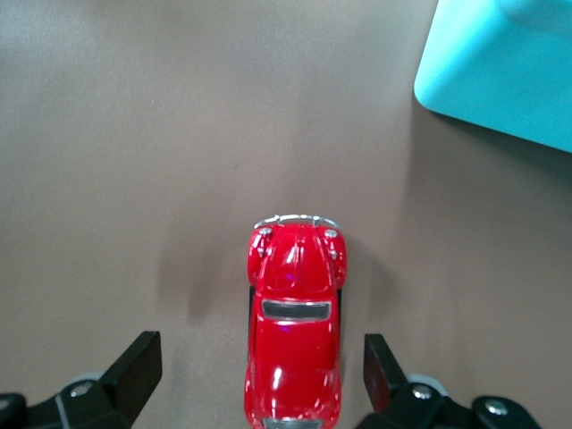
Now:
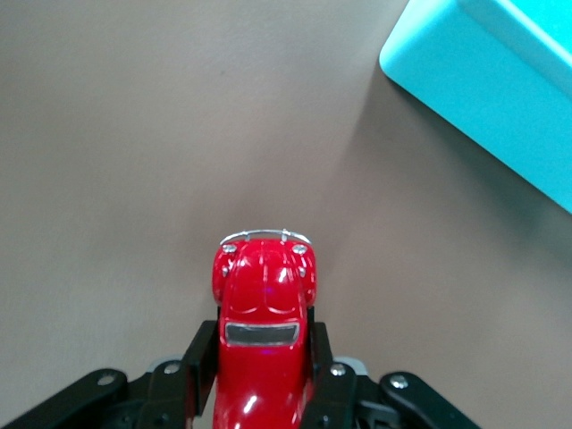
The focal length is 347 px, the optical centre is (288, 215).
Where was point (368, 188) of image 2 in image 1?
[444, 250]
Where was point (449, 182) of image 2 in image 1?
[553, 214]
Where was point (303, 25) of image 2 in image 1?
[314, 86]
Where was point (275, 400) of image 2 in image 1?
moved
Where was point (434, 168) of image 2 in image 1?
[527, 201]
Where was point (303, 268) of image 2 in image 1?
moved
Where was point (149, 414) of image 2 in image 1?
on the gripper
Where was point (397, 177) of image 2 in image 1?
[478, 227]
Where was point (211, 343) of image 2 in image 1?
on the gripper
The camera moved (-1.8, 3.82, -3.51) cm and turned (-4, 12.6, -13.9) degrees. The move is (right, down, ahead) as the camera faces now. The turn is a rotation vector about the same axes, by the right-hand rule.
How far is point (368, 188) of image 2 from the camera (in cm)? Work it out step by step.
Same point in image 1: (444, 250)
Lens distortion: small
Without the rotation = (444, 250) rotated by (4, -12.6, 13.9) degrees = (350, 249)
Shift in y = 249 − 188 = 61 px
Pixels from centre = 249 − 215 = 34 px
Depth = (focal length × move down − pixels from centre × move ahead) / shift = (347 × 3.82 − 34 × (-3.51)) / 61 = (1325.54 − (-119.34)) / 61 = 1444.88 / 61 = 23.7 cm
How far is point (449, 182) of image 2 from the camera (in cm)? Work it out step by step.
Same point in image 1: (553, 214)
Lens distortion: small
Without the rotation = (553, 214) rotated by (4, -12.6, 13.9) degrees = (445, 239)
Shift in y = 239 − 182 = 57 px
Pixels from centre = 239 − 215 = 24 px
Depth = (focal length × move down − pixels from centre × move ahead) / shift = (347 × 3.82 − 24 × (-3.51)) / 57 = (1325.54 − (-84.24)) / 57 = 1409.78 / 57 = 24.7 cm
